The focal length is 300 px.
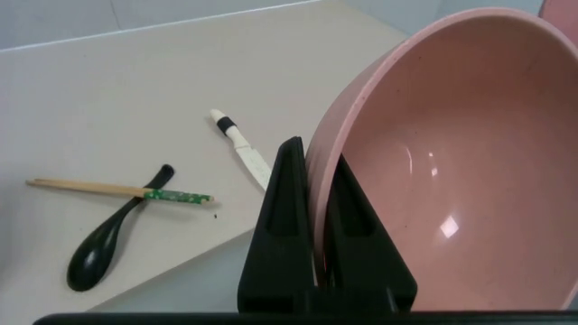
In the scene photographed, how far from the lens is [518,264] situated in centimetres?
14.8

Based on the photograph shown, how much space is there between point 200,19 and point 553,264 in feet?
2.733

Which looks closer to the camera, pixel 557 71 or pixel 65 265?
pixel 557 71

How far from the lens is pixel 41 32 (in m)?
0.612

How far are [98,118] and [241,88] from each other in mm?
240

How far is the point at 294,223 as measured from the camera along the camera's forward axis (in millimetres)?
83

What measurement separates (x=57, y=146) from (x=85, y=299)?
0.249 m

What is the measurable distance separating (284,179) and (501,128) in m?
0.125

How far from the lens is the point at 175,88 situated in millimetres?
543

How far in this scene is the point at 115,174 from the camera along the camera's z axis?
391 millimetres

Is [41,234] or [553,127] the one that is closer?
[553,127]

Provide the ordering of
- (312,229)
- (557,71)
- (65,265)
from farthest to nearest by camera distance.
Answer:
(65,265), (557,71), (312,229)

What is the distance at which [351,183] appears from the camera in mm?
91

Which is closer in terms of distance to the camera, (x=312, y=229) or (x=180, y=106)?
(x=312, y=229)

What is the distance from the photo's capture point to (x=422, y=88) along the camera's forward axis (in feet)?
0.463

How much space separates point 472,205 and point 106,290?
32.3 cm

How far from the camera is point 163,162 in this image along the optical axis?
41.0 cm

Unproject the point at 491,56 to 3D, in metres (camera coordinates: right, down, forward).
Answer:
(0.086, -0.045, 0.124)

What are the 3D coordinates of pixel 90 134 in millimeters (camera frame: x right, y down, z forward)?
(-294, -45, 444)

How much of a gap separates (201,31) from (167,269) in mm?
610

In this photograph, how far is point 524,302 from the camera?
0.139 metres

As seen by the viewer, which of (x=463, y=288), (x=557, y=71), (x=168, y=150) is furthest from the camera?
(x=168, y=150)

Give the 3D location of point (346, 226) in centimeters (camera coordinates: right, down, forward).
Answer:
(1.7, 1.7, 8.3)
